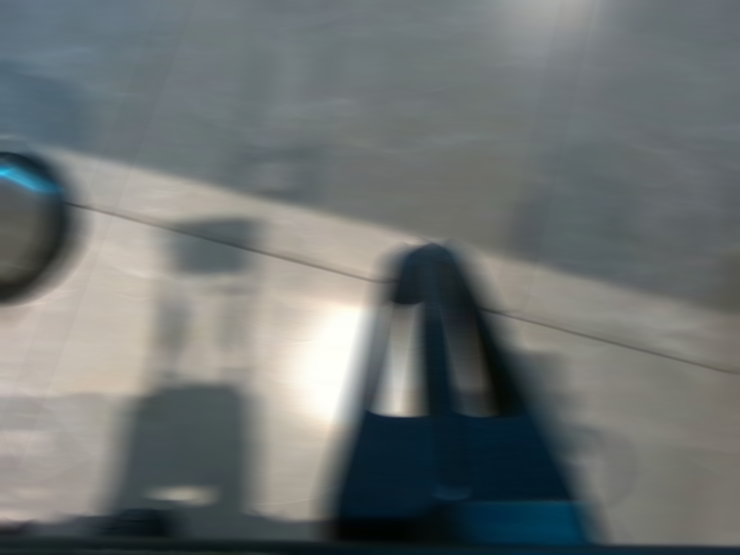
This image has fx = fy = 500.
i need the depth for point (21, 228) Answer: 65.1 cm.
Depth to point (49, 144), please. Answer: 74.9 cm.
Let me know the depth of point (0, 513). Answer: 65.5 cm.
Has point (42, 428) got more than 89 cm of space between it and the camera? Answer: No.
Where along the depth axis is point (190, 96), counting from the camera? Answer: 74.5 cm.
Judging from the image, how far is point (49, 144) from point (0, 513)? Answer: 51.6 cm.
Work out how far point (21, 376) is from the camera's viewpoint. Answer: 68.9 cm.
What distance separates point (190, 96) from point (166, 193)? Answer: 15.3 cm.
